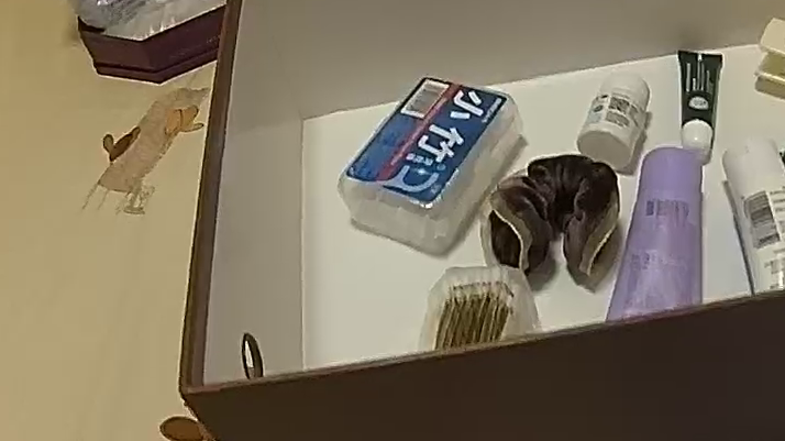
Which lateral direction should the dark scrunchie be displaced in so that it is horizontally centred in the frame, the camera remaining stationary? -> left
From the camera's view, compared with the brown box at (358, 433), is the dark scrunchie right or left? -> right
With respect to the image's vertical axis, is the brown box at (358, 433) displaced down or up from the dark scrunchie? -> down
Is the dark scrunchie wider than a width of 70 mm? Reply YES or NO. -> NO
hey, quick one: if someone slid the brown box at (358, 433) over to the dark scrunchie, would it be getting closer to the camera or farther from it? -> farther
